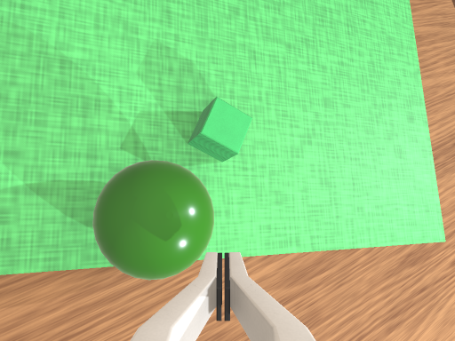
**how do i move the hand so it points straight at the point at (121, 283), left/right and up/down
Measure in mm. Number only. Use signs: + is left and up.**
(64, -36)

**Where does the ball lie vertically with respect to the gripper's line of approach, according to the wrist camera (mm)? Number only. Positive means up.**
19

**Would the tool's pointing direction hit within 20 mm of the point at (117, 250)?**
no

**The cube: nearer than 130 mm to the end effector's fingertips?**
yes

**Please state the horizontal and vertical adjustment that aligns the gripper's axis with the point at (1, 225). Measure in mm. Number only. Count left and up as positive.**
(126, 7)

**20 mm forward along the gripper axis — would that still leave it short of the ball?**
no

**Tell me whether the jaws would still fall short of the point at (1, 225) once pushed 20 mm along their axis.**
yes

